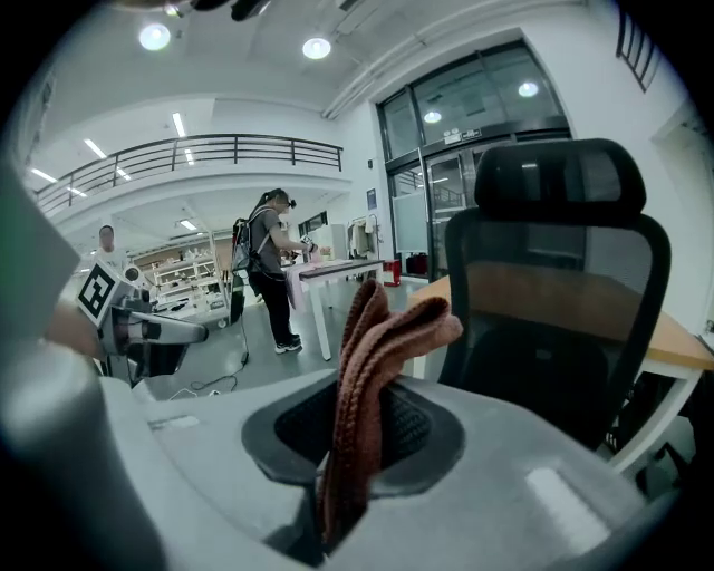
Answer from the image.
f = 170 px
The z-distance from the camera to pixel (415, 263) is 3.51 metres.
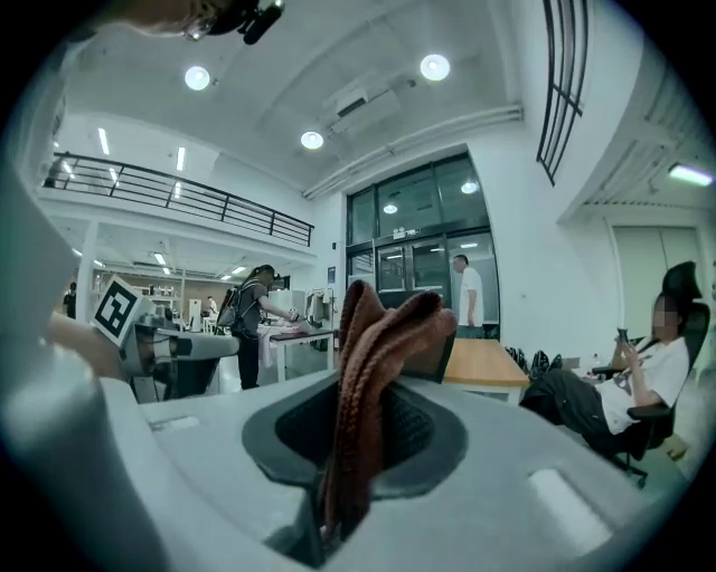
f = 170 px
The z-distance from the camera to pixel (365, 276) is 4.15 metres.
